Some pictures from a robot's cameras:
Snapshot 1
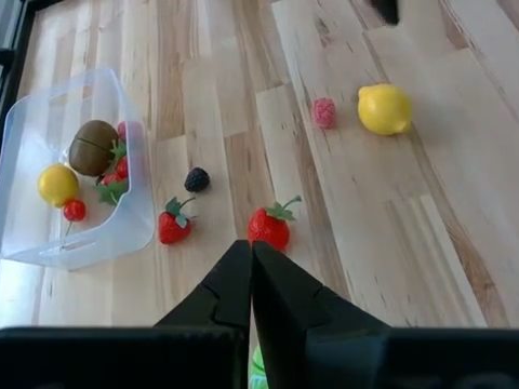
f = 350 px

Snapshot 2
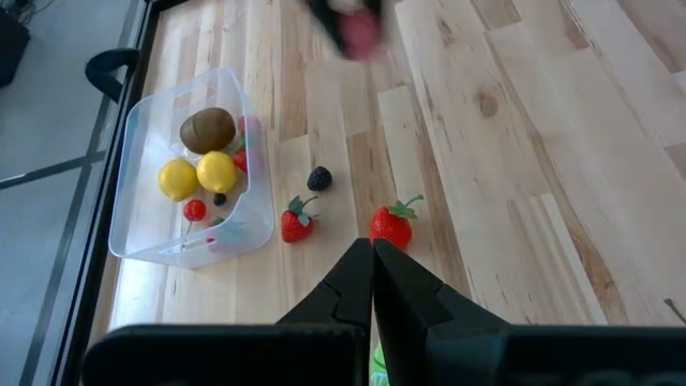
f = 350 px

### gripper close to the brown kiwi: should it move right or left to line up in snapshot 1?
Left.

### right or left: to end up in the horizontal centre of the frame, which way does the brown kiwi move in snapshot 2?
Right.

